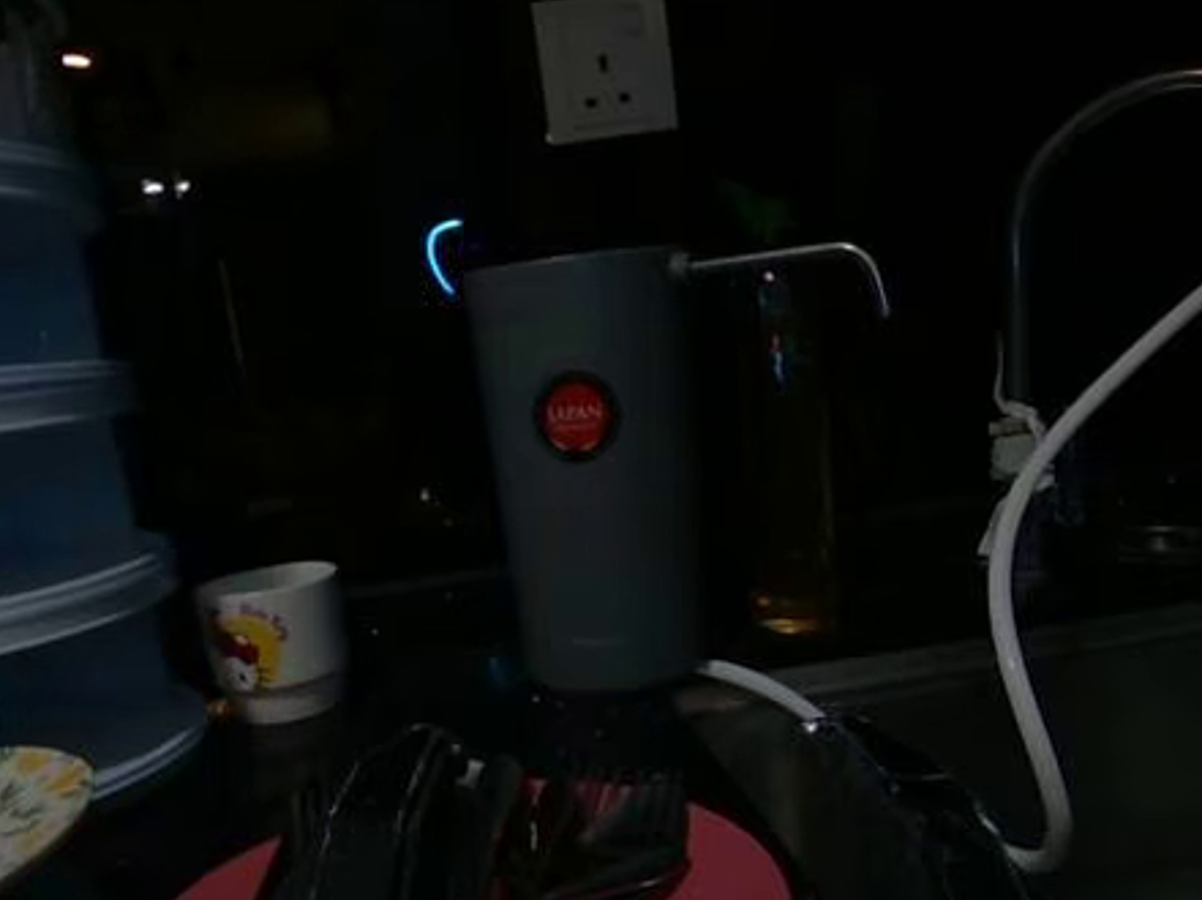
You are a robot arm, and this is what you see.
The span of the white cup from edge to edge is 3.1 inches.
By my estimate, the white cup is 25.0 inches from the camera.
